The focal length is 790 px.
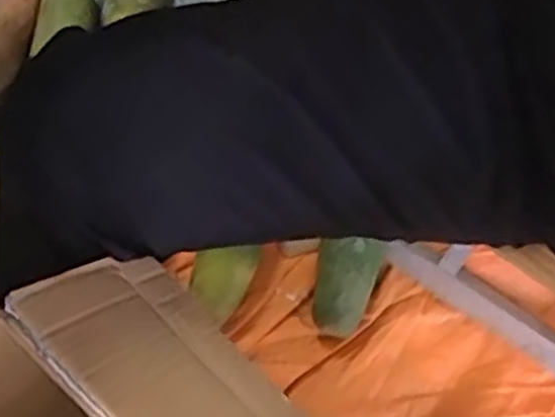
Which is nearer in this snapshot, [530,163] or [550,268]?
[530,163]

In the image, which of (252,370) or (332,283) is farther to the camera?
(332,283)

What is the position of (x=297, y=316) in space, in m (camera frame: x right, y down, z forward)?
(0.019, 0.099, 0.729)

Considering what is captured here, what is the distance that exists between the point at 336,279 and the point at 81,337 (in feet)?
1.209

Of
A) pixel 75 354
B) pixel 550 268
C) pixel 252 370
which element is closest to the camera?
pixel 75 354

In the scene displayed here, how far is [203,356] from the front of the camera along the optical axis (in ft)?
1.273

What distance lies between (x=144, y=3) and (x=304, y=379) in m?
0.419

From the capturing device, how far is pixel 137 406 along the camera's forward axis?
13.33 inches

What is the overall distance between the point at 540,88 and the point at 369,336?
0.369 meters

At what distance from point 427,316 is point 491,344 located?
0.211 feet

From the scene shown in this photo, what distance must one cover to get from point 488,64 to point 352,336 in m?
0.359

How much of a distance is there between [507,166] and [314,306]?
318mm

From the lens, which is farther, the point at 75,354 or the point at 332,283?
the point at 332,283

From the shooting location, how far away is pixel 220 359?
0.393 m

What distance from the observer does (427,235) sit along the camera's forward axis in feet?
1.620

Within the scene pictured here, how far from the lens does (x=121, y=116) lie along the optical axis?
37.9 cm

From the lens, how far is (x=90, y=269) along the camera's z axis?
15.32 inches

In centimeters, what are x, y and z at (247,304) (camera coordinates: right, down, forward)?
(-2.8, 8.7, 72.7)

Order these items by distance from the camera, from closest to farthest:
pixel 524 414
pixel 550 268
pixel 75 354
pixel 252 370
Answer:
pixel 75 354 → pixel 252 370 → pixel 550 268 → pixel 524 414

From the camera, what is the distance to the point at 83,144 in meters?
0.368

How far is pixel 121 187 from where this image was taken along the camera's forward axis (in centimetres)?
36.8

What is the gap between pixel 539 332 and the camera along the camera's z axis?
70.8cm

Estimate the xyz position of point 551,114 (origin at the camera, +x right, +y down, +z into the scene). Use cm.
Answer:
(14.3, -4.9, 40.5)
